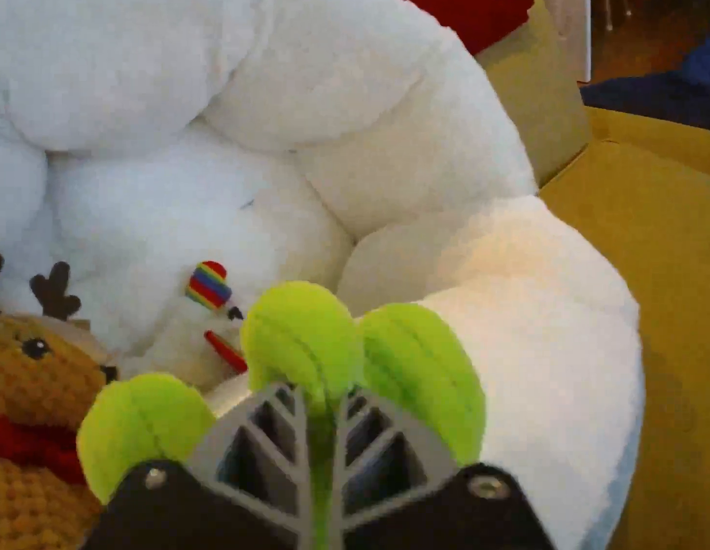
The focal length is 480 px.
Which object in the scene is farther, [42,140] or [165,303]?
[165,303]

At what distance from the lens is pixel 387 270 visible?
1.248ft

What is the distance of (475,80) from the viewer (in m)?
0.339

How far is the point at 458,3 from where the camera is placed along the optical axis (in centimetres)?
55.2

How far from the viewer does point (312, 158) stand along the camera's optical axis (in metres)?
0.403

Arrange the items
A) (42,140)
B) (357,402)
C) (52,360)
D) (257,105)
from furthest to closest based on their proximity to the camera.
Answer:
(257,105) → (42,140) → (52,360) → (357,402)

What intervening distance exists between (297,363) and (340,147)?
28.9cm

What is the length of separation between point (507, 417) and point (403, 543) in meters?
0.140

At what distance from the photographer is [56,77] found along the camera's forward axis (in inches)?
7.73

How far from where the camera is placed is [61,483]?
6.82 inches

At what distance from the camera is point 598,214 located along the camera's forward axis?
20.90 inches

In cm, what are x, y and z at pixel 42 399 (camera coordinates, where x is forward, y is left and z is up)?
(18.1, 13.0, -5.3)

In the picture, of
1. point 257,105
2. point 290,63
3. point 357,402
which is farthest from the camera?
point 257,105

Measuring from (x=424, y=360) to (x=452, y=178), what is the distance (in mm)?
248

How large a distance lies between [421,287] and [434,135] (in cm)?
11.1

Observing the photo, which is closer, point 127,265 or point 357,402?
point 357,402

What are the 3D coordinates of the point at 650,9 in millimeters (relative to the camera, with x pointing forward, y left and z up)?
(2837, -1976, 1738)

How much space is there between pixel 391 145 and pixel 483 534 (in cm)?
31.4

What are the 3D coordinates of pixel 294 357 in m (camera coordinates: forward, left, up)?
(0.115, 0.014, -0.021)

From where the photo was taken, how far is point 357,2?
27.8 centimetres

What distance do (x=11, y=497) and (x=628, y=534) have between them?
348 mm

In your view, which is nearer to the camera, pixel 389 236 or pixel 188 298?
pixel 188 298

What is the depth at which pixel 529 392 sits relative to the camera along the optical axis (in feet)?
0.674
